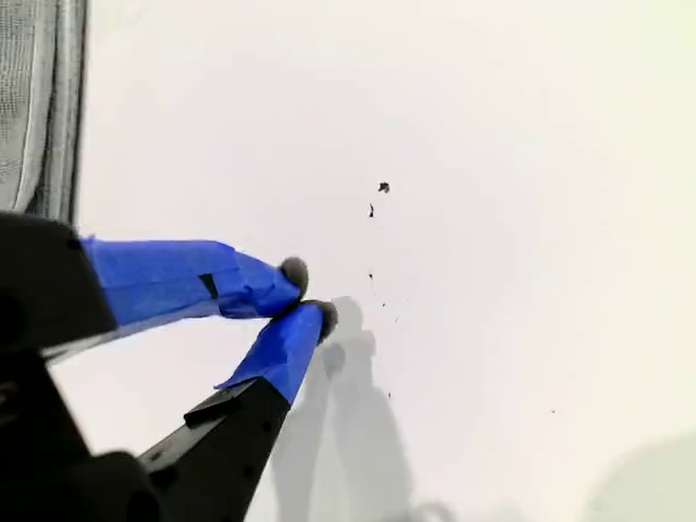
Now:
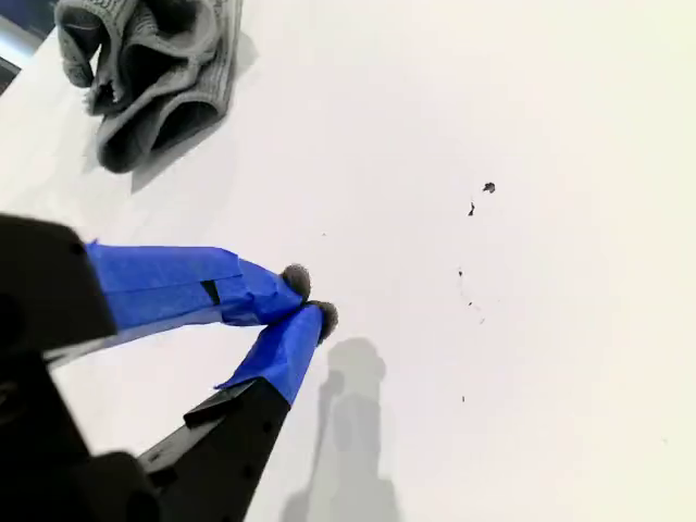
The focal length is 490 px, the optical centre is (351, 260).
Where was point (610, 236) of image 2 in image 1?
[494, 228]
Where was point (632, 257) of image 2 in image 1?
[514, 246]
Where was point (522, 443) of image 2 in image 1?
[443, 426]
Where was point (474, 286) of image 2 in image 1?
[384, 287]
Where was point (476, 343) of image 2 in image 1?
[393, 340]
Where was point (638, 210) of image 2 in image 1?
[516, 201]
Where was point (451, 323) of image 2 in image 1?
[369, 323]
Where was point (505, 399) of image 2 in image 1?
[424, 389]
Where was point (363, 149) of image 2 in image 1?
[259, 154]
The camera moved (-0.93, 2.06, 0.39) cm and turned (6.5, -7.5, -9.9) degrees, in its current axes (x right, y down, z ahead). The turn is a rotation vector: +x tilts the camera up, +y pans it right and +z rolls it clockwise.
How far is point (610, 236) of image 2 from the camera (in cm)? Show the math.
Match in image 1: (494, 228)
Lens distortion: small
Corrected for the turn = (494, 228) rotated by (-6.5, 7.5, 9.9) degrees = (566, 315)
Disparity in y = 315 - 236 = 79 px
Pixels from centre = 315 - 260 = 55 px
Depth = (focal length * move down - pixels from centre * move ahead) / disparity = (490 * 2.06 - 55 * 0.39) / 79 = (1009.4 - 21.45) / 79 = 987.95 / 79 = 12.5 cm
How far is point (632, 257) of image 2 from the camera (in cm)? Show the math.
Match in image 1: (514, 246)
Lens distortion: small
Corrected for the turn = (514, 246) rotated by (-6.5, 7.5, 9.9) degrees = (585, 338)
Disparity in y = 338 - 257 = 81 px
Pixels from centre = 338 - 260 = 78 px
Depth = (focal length * move down - pixels from centre * move ahead) / disparity = (490 * 2.06 - 78 * 0.39) / 81 = (1009.4 - 30.42) / 81 = 978.98 / 81 = 12.1 cm
